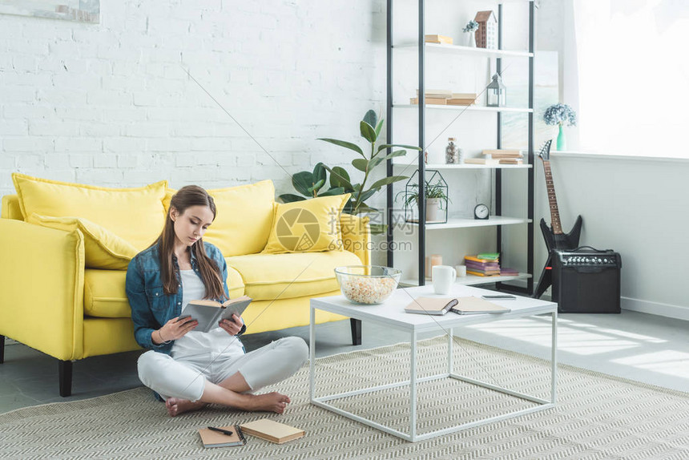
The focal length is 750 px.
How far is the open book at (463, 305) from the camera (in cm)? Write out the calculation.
Endpoints: (404, 309), (509, 309)
Actual size ≈ 34.7 cm
Size in the image = 509 - 404 = 105 px
Depth = focal length × actual size / size in the image = 750 × 34.7 / 105 = 247.9 cm
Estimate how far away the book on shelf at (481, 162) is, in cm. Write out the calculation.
Endpoints: (463, 160), (499, 163)
Actual size ≈ 22.2 cm
Size in the image = √((499 - 463)² + (163 - 160)²) = 36 px
Depth = focal length × actual size / size in the image = 750 × 22.2 / 36 = 462.5 cm
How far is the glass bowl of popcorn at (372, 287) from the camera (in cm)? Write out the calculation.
Endpoints: (335, 274), (401, 274)
Actual size ≈ 22.3 cm
Size in the image = 401 - 335 = 66 px
Depth = focal length × actual size / size in the image = 750 × 22.3 / 66 = 253.4 cm
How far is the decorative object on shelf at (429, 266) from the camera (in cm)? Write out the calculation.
Endpoints: (430, 255), (430, 278)
Actual size ≈ 14.4 cm
Size in the image = 278 - 255 = 23 px
Depth = focal length × actual size / size in the image = 750 × 14.4 / 23 = 469.6 cm
